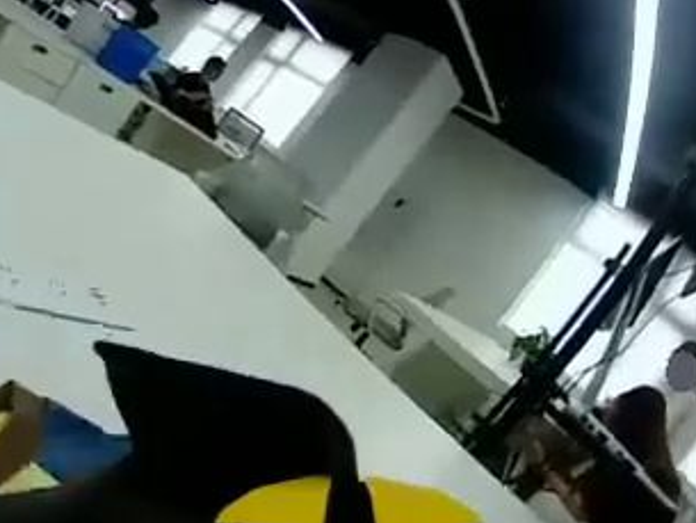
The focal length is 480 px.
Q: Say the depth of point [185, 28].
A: Around 639.1 cm
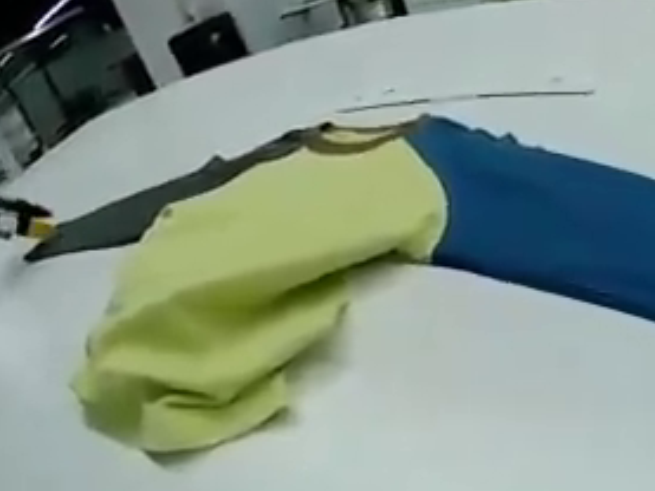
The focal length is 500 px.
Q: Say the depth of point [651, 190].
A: Around 26.6 cm
